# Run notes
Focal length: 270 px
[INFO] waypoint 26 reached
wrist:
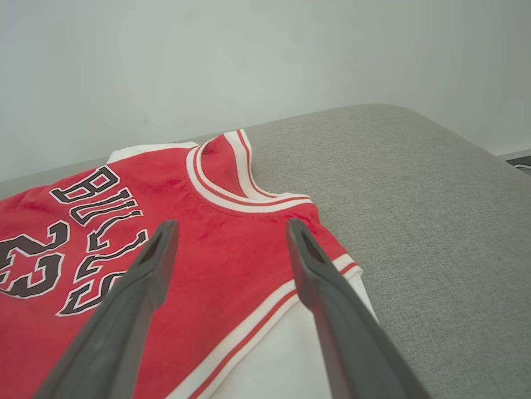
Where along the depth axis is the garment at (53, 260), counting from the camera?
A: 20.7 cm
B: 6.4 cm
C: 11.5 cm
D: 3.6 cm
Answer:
A: 20.7 cm
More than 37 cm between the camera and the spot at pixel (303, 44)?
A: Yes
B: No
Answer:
A: Yes
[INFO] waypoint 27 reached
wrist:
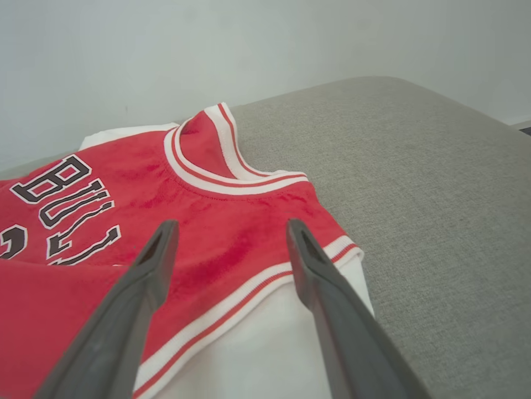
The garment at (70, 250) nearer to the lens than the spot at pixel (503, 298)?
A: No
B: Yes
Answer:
A: No
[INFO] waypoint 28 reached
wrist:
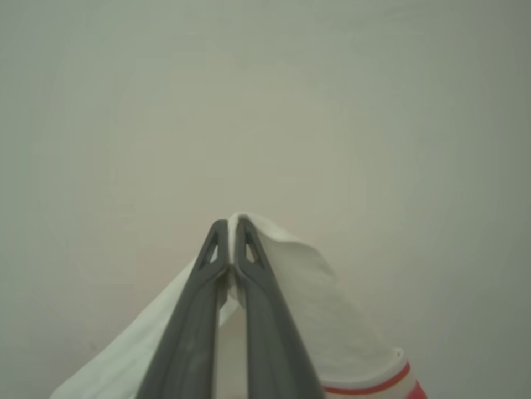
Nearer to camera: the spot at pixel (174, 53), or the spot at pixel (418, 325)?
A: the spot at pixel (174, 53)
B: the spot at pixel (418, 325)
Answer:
A: the spot at pixel (174, 53)
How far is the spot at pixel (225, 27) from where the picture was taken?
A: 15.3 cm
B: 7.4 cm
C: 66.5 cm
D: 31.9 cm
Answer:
D: 31.9 cm
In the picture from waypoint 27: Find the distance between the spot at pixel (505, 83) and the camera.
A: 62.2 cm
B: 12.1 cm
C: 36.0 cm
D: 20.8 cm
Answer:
A: 62.2 cm
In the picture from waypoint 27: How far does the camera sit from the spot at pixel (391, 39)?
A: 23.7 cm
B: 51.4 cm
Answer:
B: 51.4 cm
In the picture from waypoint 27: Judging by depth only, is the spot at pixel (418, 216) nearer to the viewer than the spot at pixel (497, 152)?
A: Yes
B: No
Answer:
A: Yes
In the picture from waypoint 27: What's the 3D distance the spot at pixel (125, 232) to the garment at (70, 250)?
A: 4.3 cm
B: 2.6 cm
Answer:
A: 4.3 cm
